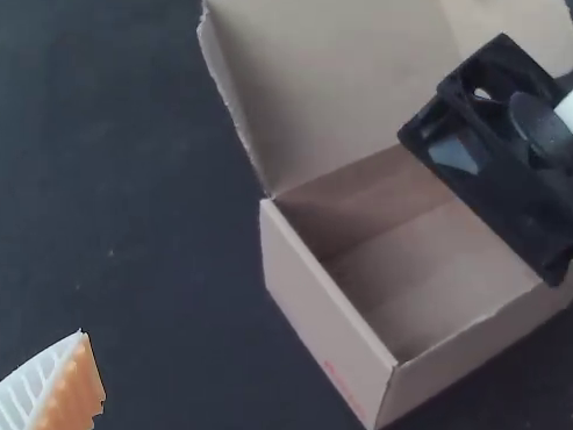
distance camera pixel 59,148 I'd estimate 52.2 centimetres.
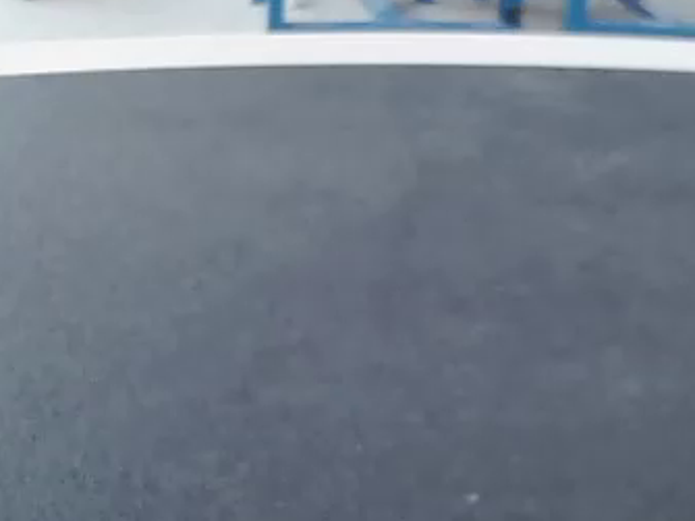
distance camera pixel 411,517 I'd estimate 40.0 centimetres.
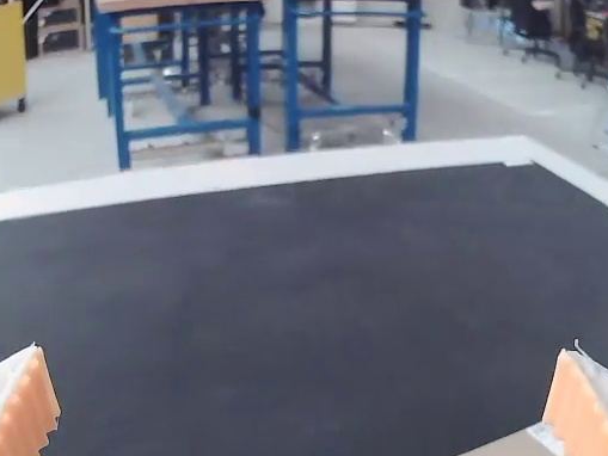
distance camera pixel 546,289 I'd estimate 72.8 centimetres.
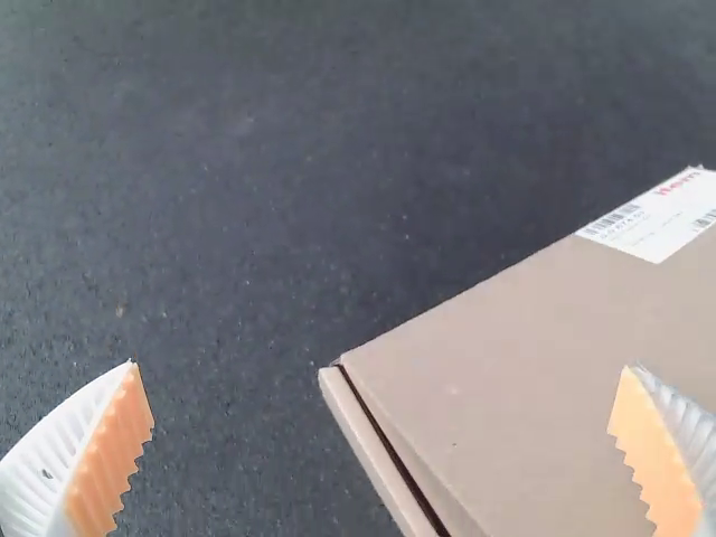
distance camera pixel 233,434 I'd estimate 26.3 centimetres.
